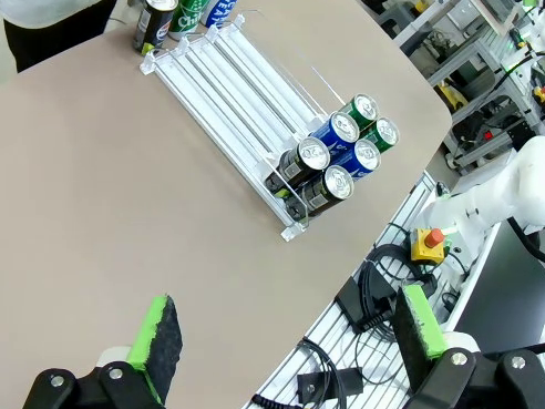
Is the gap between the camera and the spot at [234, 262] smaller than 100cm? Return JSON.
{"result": true}

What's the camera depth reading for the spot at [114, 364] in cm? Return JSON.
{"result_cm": 10.7}

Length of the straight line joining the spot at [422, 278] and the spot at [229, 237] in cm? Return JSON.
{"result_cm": 56.2}

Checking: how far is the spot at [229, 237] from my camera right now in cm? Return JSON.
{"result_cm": 59.9}

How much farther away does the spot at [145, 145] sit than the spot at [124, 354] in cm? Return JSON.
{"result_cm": 46.0}

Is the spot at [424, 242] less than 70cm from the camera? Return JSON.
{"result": false}

